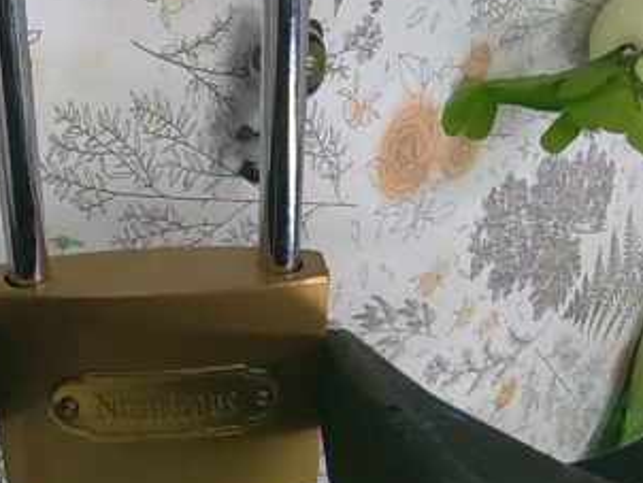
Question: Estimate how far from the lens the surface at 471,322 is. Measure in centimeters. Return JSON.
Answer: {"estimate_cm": 47.0}

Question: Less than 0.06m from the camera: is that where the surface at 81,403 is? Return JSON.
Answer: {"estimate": false}

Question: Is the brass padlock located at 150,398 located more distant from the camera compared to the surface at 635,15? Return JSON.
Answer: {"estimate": false}

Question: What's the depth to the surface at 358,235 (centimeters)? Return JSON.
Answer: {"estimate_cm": 36.8}

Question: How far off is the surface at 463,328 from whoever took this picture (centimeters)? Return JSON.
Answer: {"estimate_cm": 46.4}

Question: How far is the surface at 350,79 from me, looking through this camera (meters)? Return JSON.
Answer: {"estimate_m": 0.333}

